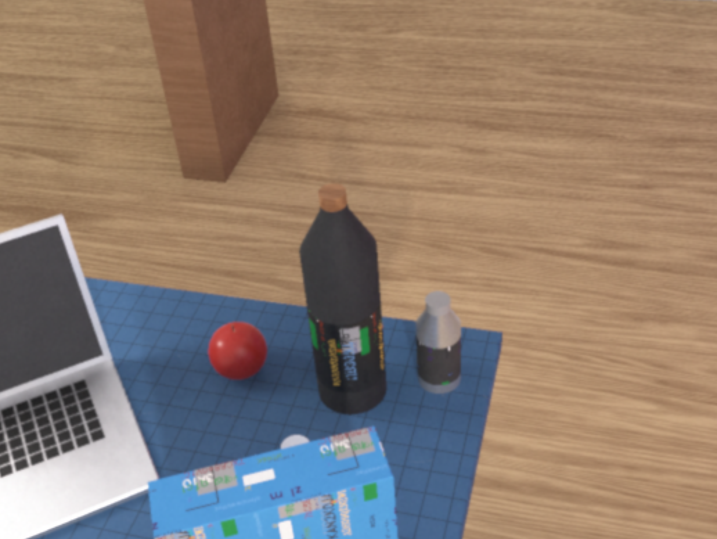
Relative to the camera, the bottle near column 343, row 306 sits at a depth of 1074 millimetres.
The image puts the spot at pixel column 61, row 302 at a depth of 1224 millimetres.
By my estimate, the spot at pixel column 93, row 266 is 2436 millimetres from the camera.
